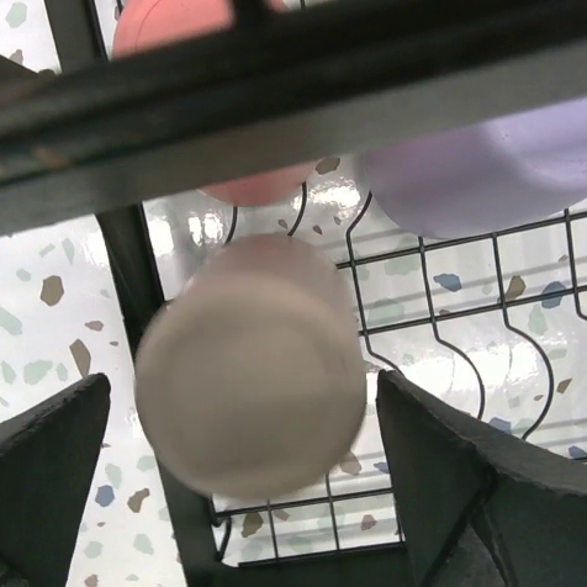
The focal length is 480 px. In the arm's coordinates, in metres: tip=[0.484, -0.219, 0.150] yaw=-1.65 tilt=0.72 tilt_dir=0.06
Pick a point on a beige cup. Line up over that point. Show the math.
Beige cup: pixel (253, 382)
Where the gripper would land: (244, 379)
Error right in the picture: about 0.007 m
Error up in the picture: about 0.008 m
Picture right, in the arm's axes = (cos(yaw), sin(yaw)) = (cos(-1.65), sin(-1.65)) = (-0.079, -0.997)
Picture up, in the arm's axes = (-sin(yaw), cos(yaw)) = (0.997, -0.079)
Move = error right * picture right + error up * picture up = 0.007 * (-0.079, -0.997) + 0.008 * (0.997, -0.079) = (0.007, -0.008) m
Goal = tip + move = (0.484, -0.219) + (0.007, -0.008) = (0.491, -0.227) m
Length of the move = sqrt(0.007^2 + (-0.008)^2) = 0.011 m
Lined up before the move (within 0.02 m)? 0.011 < 0.02, so yes
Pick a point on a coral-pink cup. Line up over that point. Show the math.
Coral-pink cup: pixel (152, 24)
Where the gripper would land: (244, 379)
Error right in the picture: about -0.025 m
Error up in the picture: about 0.101 m
Picture right, in the arm's axes = (cos(yaw), sin(yaw)) = (cos(-1.65), sin(-1.65)) = (-0.079, -0.997)
Picture up, in the arm's axes = (-sin(yaw), cos(yaw)) = (0.997, -0.079)
Move = error right * picture right + error up * picture up = -0.025 * (-0.079, -0.997) + 0.101 * (0.997, -0.079) = (0.103, 0.017) m
Goal = tip + move = (0.484, -0.219) + (0.103, 0.017) = (0.587, -0.202) m
Length of the move = sqrt(0.103^2 + 0.017^2) = 0.104 m
Lined up before the move (within 0.02 m)? 0.104 >= 0.02, so no
